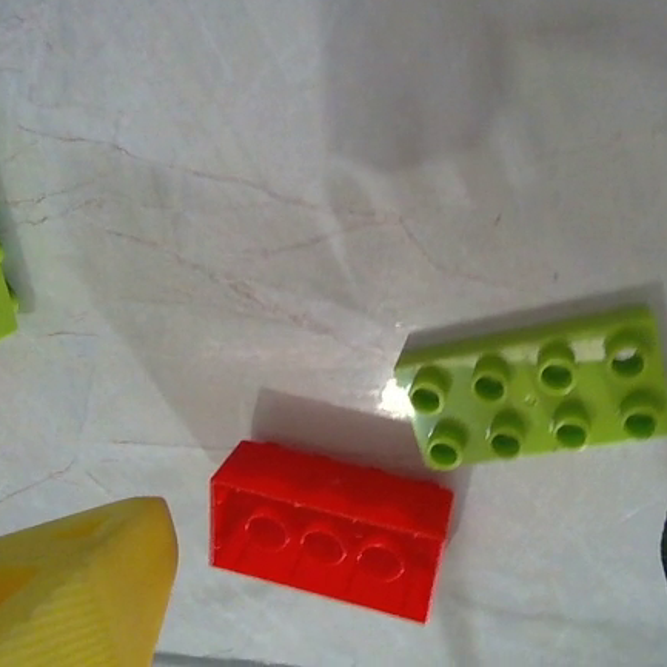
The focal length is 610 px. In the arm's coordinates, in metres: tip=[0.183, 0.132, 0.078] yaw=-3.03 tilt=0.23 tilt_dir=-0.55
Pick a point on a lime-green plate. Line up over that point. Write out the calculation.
Lime-green plate: pixel (541, 387)
Where the gripper would land: (462, 364)
Gap right in the picture: about 0.019 m
Gap up in the picture: about -0.002 m
Picture right, in the arm's axes = (cos(yaw), sin(yaw)) = (cos(-3.03), sin(-3.03)) = (-0.994, -0.111)
Picture up, in the arm's axes = (-sin(yaw), cos(yaw)) = (0.111, -0.994)
Move = gap right * picture right + gap up * picture up = 0.019 * (-0.994, -0.111) + (-0.002) * (0.111, -0.994) = (-0.019, 0.000) m
New position = tip + move = (0.183, 0.132) + (-0.019, 0.000) = (0.164, 0.132) m
Distance to move = sqrt((-0.019)^2 + 0.000^2) = 0.019 m
Lined up before moving (within 0.02 m)? 0.019 < 0.02, so yes
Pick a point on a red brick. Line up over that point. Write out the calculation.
Red brick: pixel (328, 530)
Where the gripper would land: (462, 364)
Gap right in the picture: about -0.036 m
Gap up in the picture: about -0.049 m
Picture right, in the arm's axes = (cos(yaw), sin(yaw)) = (cos(-3.03), sin(-3.03)) = (-0.994, -0.111)
Picture up, in the arm's axes = (-sin(yaw), cos(yaw)) = (0.111, -0.994)
Move = gap right * picture right + gap up * picture up = -0.036 * (-0.994, -0.111) + (-0.049) * (0.111, -0.994) = (0.030, 0.053) m
New position = tip + move = (0.183, 0.132) + (0.030, 0.053) = (0.213, 0.185) m
Distance to move = sqrt(0.030^2 + 0.053^2) = 0.061 m
Lined up before moving (within 0.02 m)? 0.061 >= 0.02, so no
